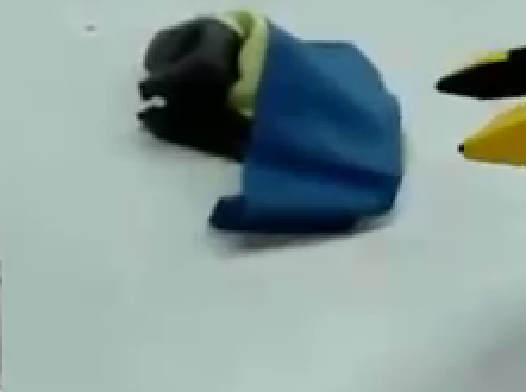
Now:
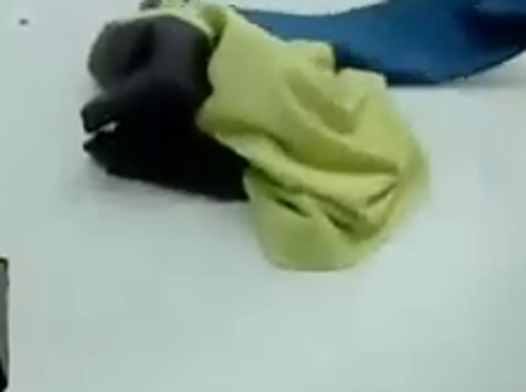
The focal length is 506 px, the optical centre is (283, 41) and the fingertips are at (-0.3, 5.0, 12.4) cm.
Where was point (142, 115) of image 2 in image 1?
[187, 88]
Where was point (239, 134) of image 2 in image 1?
[262, 110]
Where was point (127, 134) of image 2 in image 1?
[173, 111]
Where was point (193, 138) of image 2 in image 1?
[228, 116]
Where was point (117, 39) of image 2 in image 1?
[167, 40]
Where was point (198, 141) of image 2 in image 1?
[231, 118]
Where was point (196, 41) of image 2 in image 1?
[230, 38]
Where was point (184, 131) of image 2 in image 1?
[219, 110]
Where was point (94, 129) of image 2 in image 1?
[148, 99]
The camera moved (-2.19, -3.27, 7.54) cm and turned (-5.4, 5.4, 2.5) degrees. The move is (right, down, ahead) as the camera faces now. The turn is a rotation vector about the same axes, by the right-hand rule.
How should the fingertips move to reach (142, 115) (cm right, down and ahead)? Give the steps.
Match in image 1: (187, 88)
Lens distortion: small
Corrected for the turn = (187, 88) rotated by (5.4, -5.4, -2.5) degrees = (138, 46)
Shift in y = 46 - 115 = -69 px
Pixels from centre = 46 - 41 = 5 px
Depth = (focal length × move down - pixels from centre × move ahead) / shift = (506 × (-3.27) - 5 × 7.54) / (-69) = (-1654.62 - 37.7) / (-69) = -1692.32 / (-69) = 24.5 cm
Right of the camera ≈ -7.1 cm
Down from the camera ≈ 3.7 cm
From the fingertips = (right, down, depth) - fingertips = (-7.1, 3.7, 24.5) - (-0.3, 5.0, 12.4) = (-6.8, -1.3, 12.1) cm
Between the fingers? no
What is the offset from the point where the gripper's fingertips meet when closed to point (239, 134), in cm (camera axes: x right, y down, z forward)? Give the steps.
Match in image 1: (262, 110)
Lens distortion: small
Corrected for the turn = (262, 110) rotated by (5.4, -5.4, -2.5) degrees = (216, 64)
Shift in y = 64 - 134 = -70 px
Pixels from centre = 64 - 41 = 23 px
Depth = (focal length × move down - pixels from centre × move ahead) / shift = (506 × (-3.27) - 23 × 7.54) / (-70) = (-1654.62 - 173.42) / (-70) = -1828.04 / (-70) = 26.1 cm
Right of the camera = (x - centre x) × depth / focal length = (239 - 283) × 26.1 / 506 = -2.3 cm
Down from the camera = (y - centre y) × depth / focal length = (134 - 41) × 26.1 / 506 = 4.8 cm
From the fingertips = (right, down, depth) - fingertips = (-2.3, 4.8, 26.1) - (-0.3, 5.0, 12.4) = (-2.0, -0.2, 13.7) cm
Between the fingers? no
